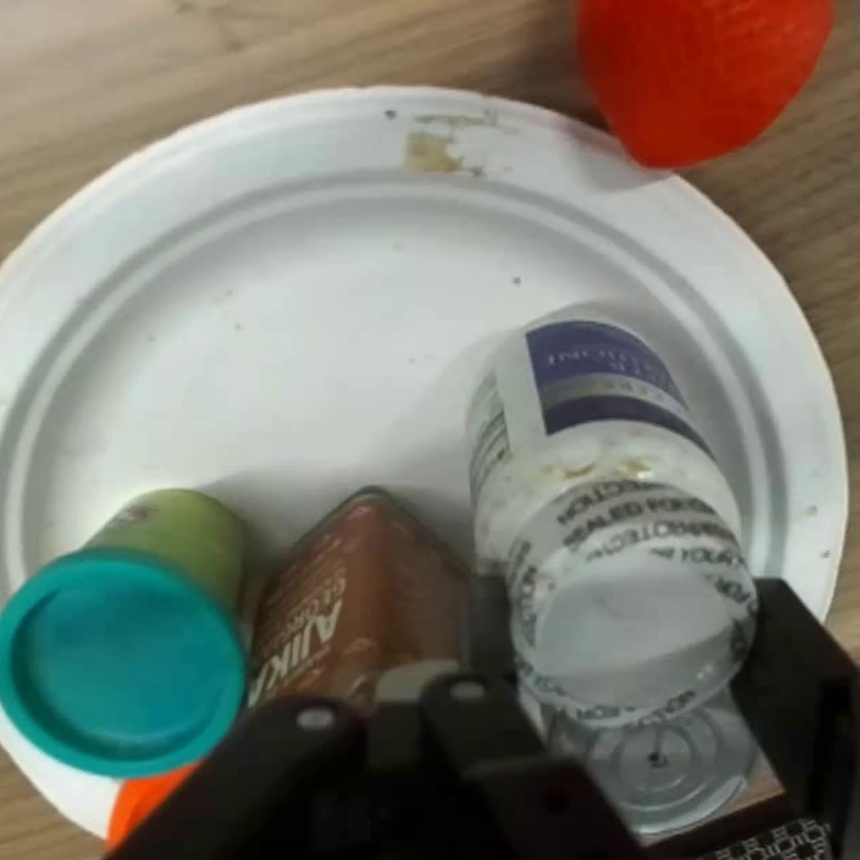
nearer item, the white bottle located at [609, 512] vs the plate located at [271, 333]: the white bottle
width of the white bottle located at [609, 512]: 0.044 m
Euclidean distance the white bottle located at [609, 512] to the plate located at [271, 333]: 0.104 m
